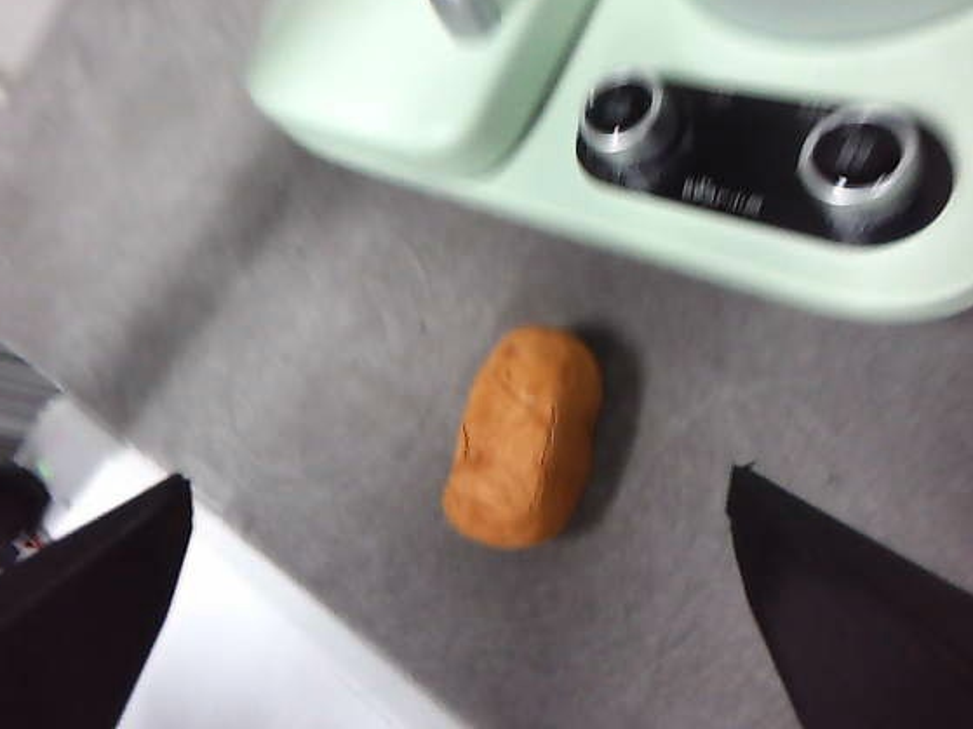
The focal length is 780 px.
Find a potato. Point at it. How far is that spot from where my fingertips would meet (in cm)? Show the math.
Where the fingertips would meet: pixel (465, 497), depth ≈ 12.3 cm
Potato: pixel (517, 481), depth ≈ 29.9 cm
Forward = object depth - fingertip depth = 29.9 - 12.3 = 17.6 cm
Right of the fingertips ≈ 2.1 cm
Down from the fingertips ≈ 3.6 cm
Distance = √(forward² + right² + down²) = √(17.6² + 2.1² + 3.6²) = 18.1 cm
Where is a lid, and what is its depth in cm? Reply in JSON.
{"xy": [385, 77], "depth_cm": 35.3}
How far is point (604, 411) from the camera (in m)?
0.34
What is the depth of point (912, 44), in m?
0.27
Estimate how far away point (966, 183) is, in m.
0.24
